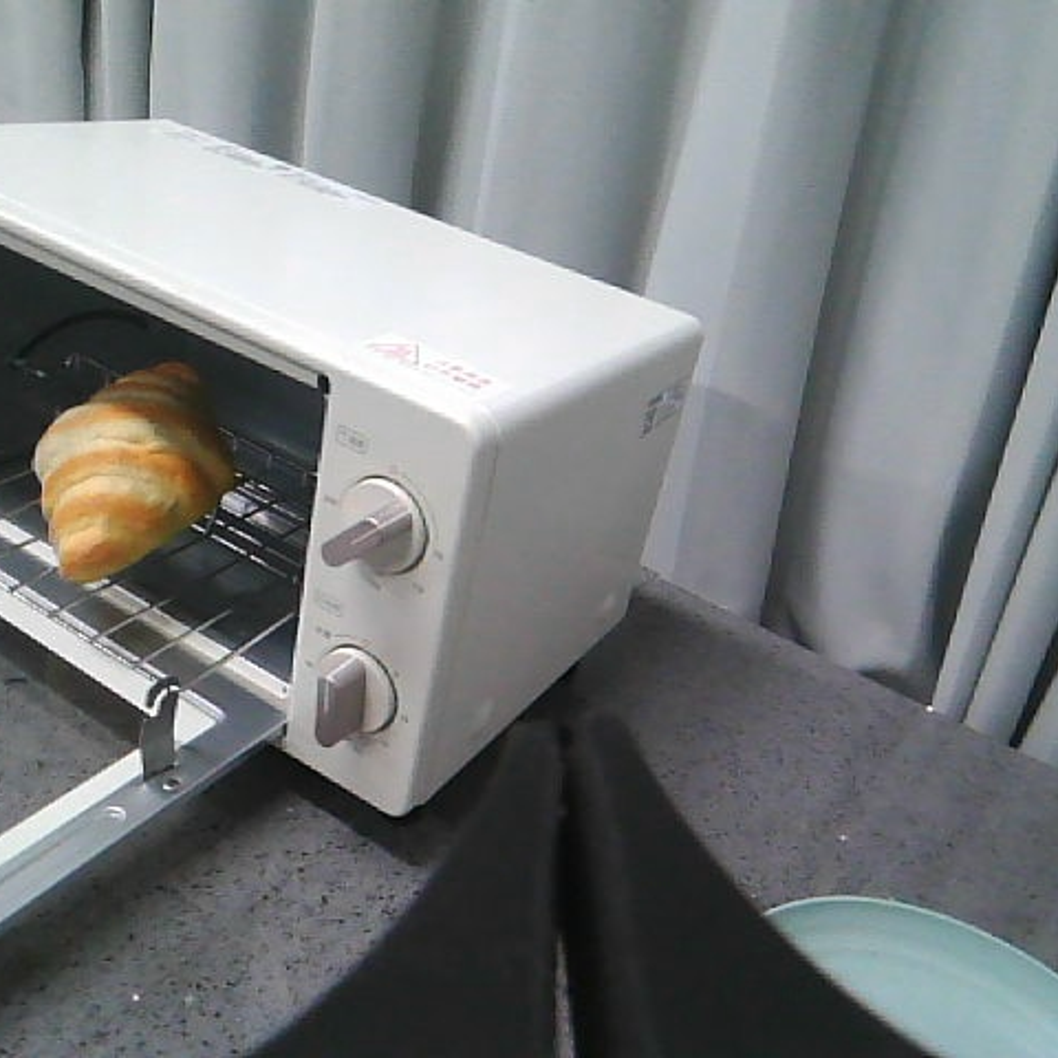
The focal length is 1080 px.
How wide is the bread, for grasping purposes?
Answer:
Somewhere near 0.084 m.
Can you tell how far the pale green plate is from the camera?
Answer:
I'd say 0.448 m.
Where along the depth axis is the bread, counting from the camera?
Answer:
Somewhere near 0.468 m.
